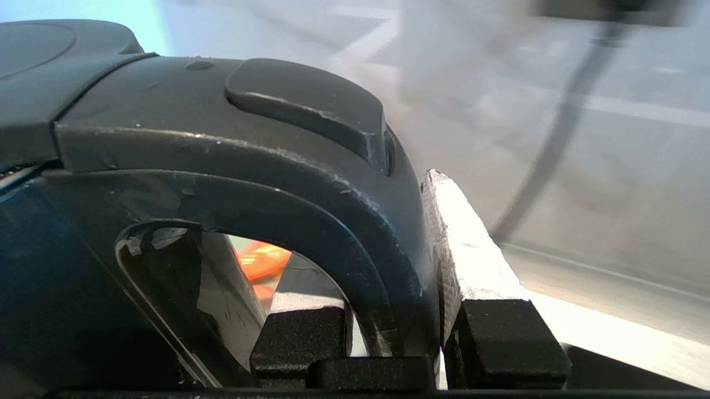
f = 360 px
i need the depth for pixel (578,141)
Answer in a sentence.
I'd estimate 0.312 metres.
Guess how far pixel (635,310) is from the lens. Answer in a sentence.
That's 0.358 metres.
Report the point-to-point distance between pixel (602,348) and pixel (635,310). Tell me briefly.
Somewhere around 0.060 metres.
I want to know how far pixel (705,65) is from the camera. Answer in a sentence.
The depth is 0.249 metres.
